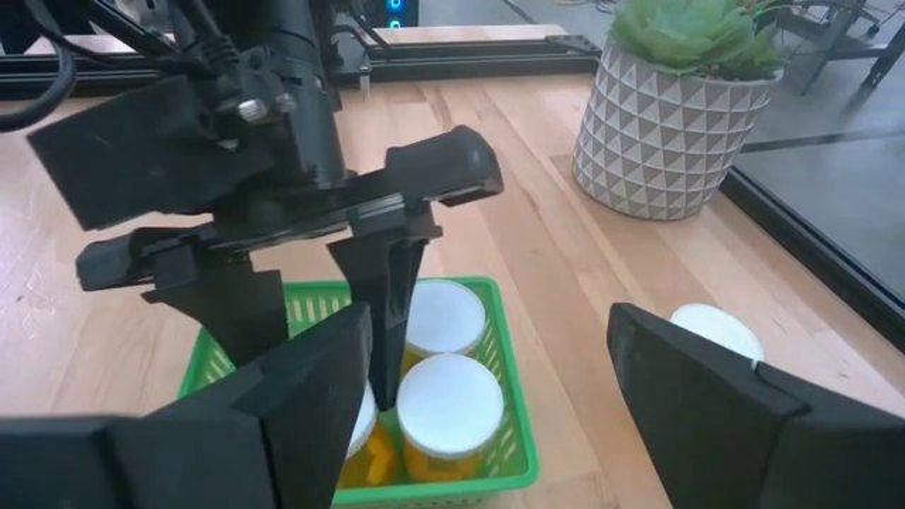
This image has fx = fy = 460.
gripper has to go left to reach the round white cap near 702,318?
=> no
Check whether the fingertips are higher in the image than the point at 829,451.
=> yes
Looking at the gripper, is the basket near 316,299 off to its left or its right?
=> left
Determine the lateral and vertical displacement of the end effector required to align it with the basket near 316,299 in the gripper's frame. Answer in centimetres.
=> left: 9 cm and down: 6 cm
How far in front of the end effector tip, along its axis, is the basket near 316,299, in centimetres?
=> around 14 cm
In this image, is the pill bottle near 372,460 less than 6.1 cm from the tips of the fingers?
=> no
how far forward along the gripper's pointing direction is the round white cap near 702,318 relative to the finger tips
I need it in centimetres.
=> around 11 cm
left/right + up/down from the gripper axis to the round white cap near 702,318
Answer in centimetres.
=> right: 12 cm and down: 6 cm
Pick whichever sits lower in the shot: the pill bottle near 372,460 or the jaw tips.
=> the pill bottle near 372,460
